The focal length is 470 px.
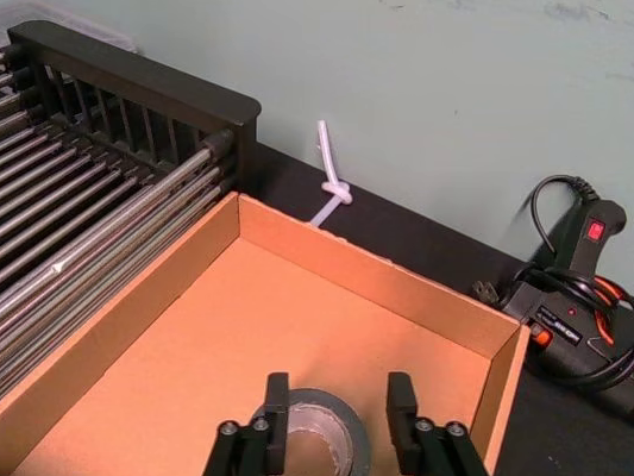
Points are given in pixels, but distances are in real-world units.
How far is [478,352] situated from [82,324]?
22.5 centimetres

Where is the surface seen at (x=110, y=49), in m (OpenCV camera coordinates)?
(-0.144, -0.132, 0.330)

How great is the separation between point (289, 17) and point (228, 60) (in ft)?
0.244

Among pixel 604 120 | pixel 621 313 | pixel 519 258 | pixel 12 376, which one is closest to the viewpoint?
pixel 12 376

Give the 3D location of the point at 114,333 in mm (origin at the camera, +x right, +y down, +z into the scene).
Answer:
(-109, 52, 252)

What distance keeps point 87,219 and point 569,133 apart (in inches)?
12.70

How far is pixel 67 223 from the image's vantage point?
0.331 m

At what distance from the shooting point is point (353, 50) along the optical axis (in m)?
0.322

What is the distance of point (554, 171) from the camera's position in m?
0.299

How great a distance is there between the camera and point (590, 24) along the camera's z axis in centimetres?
24.3

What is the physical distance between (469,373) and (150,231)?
0.200m

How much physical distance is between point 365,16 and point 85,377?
271 mm

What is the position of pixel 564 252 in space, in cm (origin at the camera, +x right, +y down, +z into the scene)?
(14.9, 0.9, 27.9)

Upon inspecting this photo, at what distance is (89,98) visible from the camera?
35.8 cm

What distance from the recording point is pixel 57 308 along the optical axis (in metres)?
0.219

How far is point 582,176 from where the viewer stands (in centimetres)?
29.2

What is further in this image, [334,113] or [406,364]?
[334,113]

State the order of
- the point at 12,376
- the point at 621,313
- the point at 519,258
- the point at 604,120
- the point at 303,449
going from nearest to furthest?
the point at 12,376 → the point at 303,449 → the point at 604,120 → the point at 621,313 → the point at 519,258

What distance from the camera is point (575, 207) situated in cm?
29.9

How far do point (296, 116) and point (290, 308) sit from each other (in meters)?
0.168

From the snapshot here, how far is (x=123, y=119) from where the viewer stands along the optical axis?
1.102ft

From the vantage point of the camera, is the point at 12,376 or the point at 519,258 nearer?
the point at 12,376
